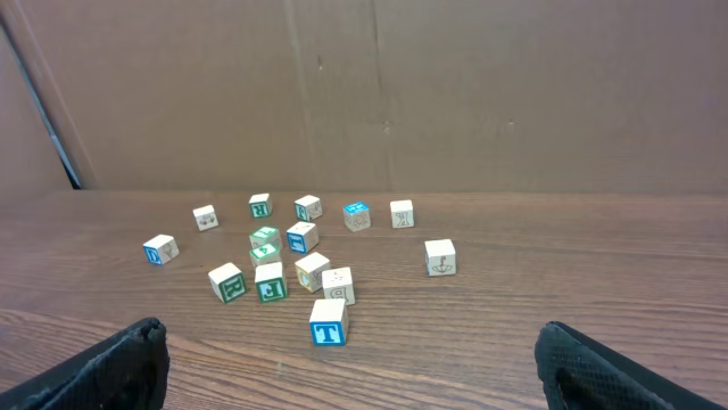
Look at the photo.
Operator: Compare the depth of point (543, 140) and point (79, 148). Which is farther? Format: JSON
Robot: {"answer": "point (79, 148)"}
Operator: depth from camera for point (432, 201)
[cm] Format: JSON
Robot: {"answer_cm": 59.0}
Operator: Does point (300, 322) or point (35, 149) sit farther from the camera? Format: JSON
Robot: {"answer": "point (35, 149)"}
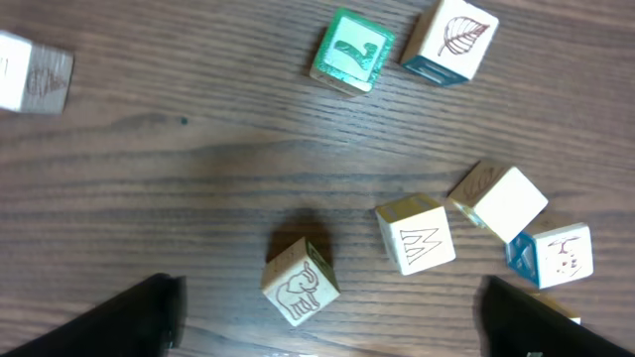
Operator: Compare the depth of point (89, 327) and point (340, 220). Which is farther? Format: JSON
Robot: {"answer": "point (340, 220)"}
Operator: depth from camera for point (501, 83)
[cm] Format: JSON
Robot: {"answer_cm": 18.7}
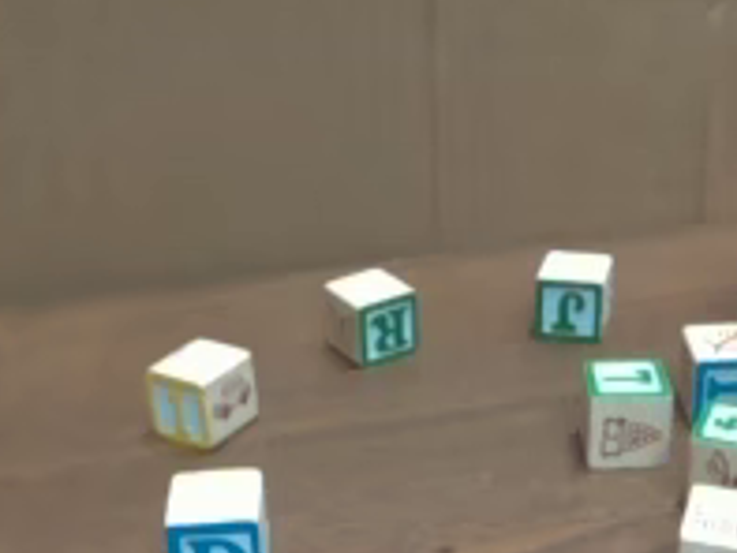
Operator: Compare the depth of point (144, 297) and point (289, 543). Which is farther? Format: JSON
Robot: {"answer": "point (144, 297)"}
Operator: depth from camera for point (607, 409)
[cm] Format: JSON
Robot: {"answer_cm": 43.4}
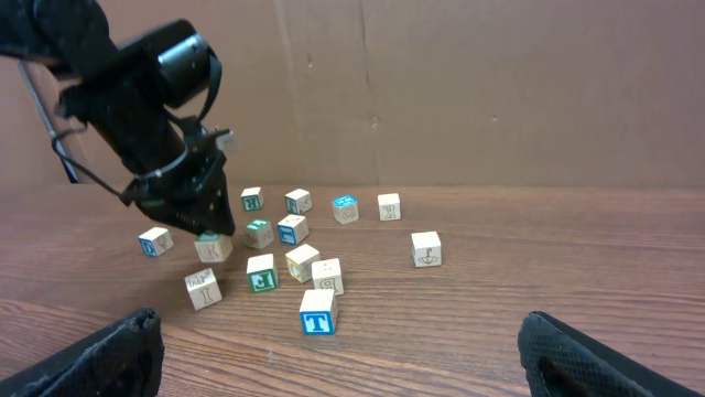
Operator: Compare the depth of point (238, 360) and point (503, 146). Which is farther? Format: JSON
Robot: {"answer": "point (503, 146)"}
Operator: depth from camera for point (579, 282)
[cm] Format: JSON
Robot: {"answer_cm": 36.0}
